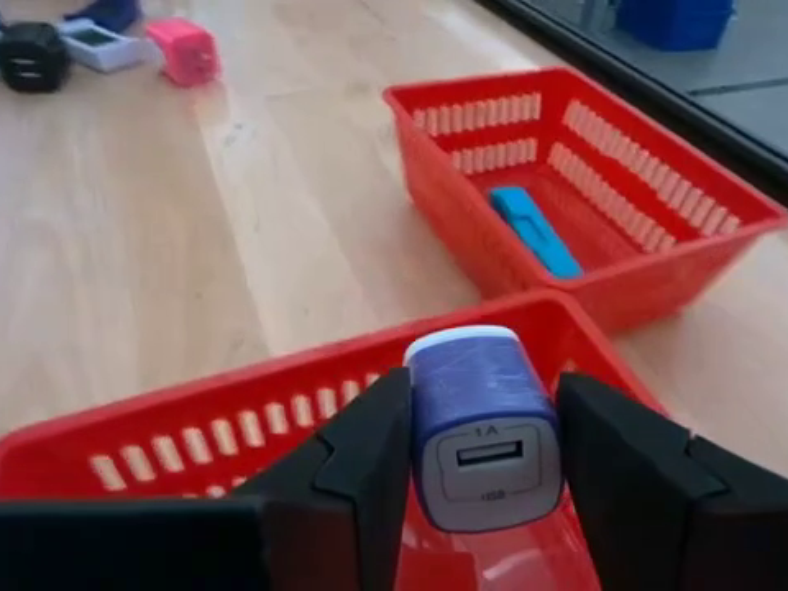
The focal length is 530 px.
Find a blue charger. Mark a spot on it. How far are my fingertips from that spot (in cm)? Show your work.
Where the fingertips would meet: at (482, 389), depth ≈ 10.9 cm
Blue charger: at (476, 421), depth ≈ 9.3 cm
Forward = object depth - fingertip depth = 9.3 - 10.9 = -1.6 cm
Right of the fingertips ≈ -0.3 cm
Down from the fingertips ≈ 0.3 cm
Straight-line distance = √(forward² + right² + down²) = √((-1.6)² + (-0.3)² + 0.3²) = 1.7 cm
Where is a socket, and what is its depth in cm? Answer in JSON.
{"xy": [481, 465], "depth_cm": 9.6}
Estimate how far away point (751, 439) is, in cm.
19.5
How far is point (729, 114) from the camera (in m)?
2.374
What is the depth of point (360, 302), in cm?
23.2
